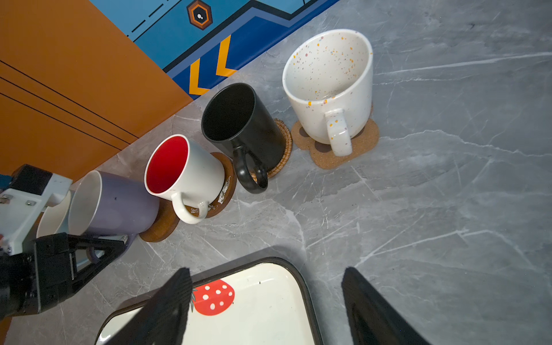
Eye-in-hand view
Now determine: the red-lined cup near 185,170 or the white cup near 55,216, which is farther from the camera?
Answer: The white cup.
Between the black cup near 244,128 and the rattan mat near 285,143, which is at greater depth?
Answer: The rattan mat.
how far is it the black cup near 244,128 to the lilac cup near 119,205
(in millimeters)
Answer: Approximately 216 millimeters.
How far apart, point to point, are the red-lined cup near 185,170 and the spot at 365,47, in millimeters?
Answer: Approximately 235 millimeters.
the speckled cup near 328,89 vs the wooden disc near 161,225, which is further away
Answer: The wooden disc.
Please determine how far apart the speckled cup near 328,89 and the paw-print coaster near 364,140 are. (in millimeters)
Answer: Approximately 85 millimeters.
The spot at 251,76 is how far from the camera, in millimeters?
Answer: Approximately 407 millimeters.
